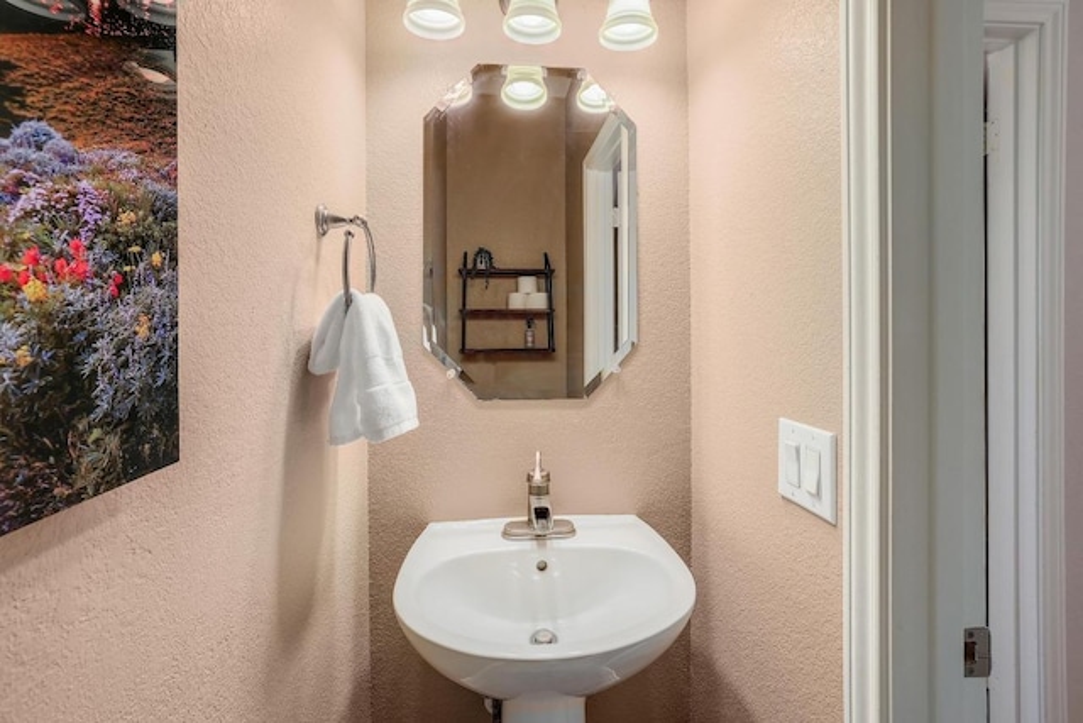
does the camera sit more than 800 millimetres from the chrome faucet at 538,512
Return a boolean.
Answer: true
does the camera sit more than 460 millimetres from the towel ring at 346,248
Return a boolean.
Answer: true
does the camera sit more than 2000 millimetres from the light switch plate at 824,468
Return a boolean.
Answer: false
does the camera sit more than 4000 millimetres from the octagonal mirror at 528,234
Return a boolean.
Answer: false
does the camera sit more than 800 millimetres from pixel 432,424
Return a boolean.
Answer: true
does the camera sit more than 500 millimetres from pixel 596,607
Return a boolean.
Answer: true
